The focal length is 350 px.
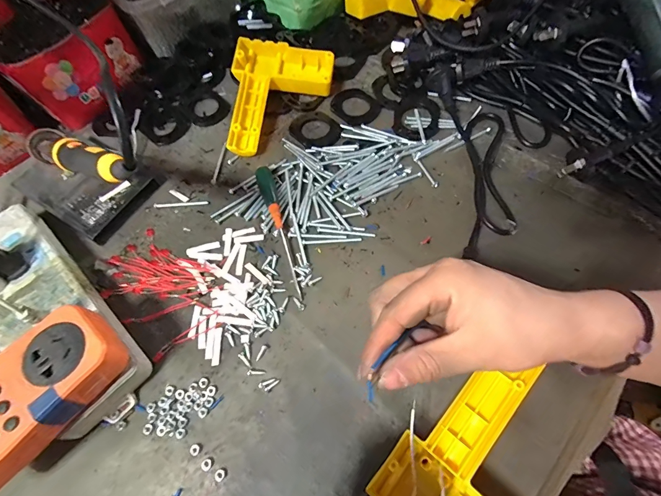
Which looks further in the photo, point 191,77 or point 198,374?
point 191,77

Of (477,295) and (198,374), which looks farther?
(198,374)

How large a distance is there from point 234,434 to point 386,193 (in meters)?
0.256

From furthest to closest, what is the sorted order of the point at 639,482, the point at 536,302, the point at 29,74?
the point at 29,74 > the point at 639,482 > the point at 536,302

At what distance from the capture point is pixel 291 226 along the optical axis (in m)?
0.347

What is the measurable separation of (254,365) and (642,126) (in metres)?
0.441

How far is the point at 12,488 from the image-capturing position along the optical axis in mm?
261

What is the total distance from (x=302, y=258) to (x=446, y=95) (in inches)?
9.70

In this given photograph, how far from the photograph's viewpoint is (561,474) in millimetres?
256

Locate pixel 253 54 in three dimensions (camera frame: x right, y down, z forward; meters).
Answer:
(-0.094, -0.236, 0.430)

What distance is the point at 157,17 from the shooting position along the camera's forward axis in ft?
1.400

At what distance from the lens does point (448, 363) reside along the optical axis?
0.183 meters

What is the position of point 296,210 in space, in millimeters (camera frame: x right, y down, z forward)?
(-34, -38, 357)

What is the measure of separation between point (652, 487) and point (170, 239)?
20.22 inches

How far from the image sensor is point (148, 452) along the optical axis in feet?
0.880

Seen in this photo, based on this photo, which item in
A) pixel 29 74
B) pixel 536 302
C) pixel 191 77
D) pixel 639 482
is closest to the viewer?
pixel 536 302

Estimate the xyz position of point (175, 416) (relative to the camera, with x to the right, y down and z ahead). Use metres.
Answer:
(-0.122, 0.132, 0.276)

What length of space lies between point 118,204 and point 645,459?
56.9cm

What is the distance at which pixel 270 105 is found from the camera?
0.421 metres

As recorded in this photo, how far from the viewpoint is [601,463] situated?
12.04 inches

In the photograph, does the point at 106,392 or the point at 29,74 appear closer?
the point at 106,392

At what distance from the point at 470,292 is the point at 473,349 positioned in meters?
0.030

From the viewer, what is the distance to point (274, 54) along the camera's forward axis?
0.427 meters
